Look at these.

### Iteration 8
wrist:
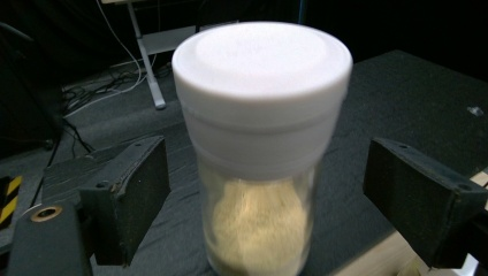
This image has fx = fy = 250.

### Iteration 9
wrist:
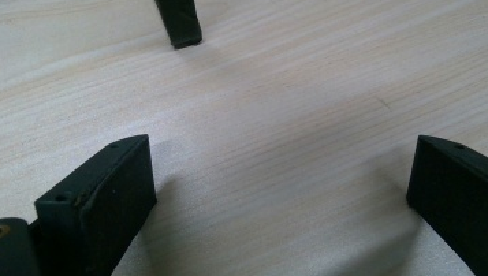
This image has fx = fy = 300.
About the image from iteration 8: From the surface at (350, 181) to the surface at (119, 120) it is 209.9 cm.
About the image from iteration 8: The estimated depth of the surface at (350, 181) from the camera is 20.3 cm.
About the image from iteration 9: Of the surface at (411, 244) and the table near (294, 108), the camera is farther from the table near (294, 108).
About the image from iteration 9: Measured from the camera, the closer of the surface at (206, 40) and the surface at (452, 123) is the surface at (452, 123).
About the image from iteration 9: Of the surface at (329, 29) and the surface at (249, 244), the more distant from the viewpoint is the surface at (329, 29).
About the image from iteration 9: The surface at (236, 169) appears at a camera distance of 13.0 cm.
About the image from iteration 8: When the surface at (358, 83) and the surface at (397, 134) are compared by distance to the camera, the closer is the surface at (397, 134).
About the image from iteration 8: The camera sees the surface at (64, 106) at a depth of 212.7 cm.
